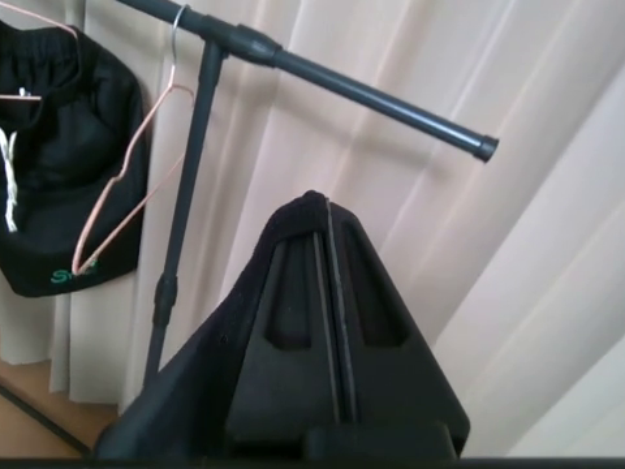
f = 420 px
Q: Need depth of the surface at column 126, row 240 from the camera.
A: ~0.834m.
Q: When you look at this picture and think about how far things are from the camera, which would you say is nearer, the surface at column 189, row 190 or the surface at column 542, row 296?
A: The surface at column 189, row 190.
Q: If you measured straight from the surface at column 189, row 190 to the surface at column 117, row 265 with a ruler, what would you get?
A: ~0.431m.
